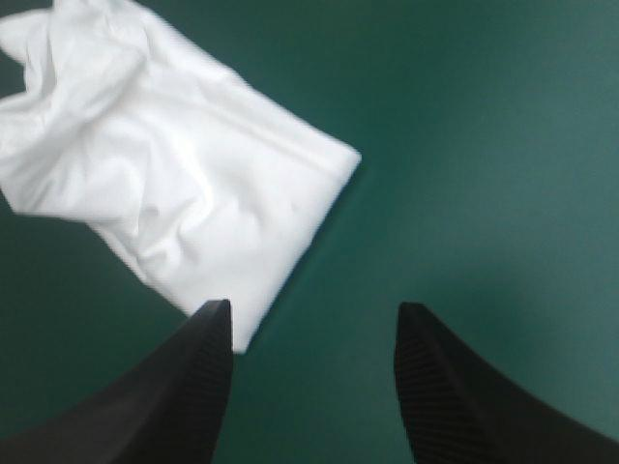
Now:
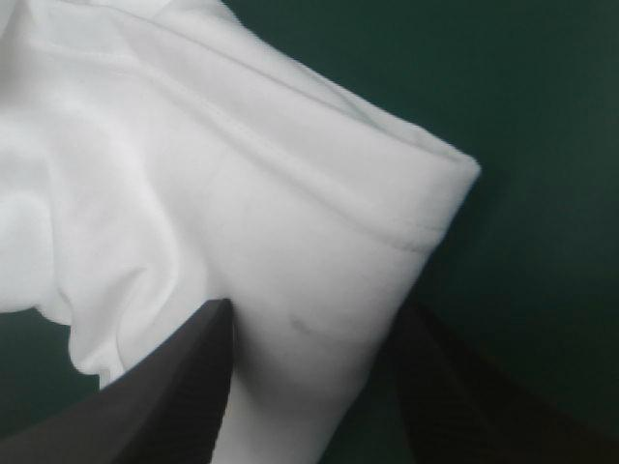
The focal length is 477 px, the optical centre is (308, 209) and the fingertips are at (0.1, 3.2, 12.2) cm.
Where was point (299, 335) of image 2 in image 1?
[294, 211]
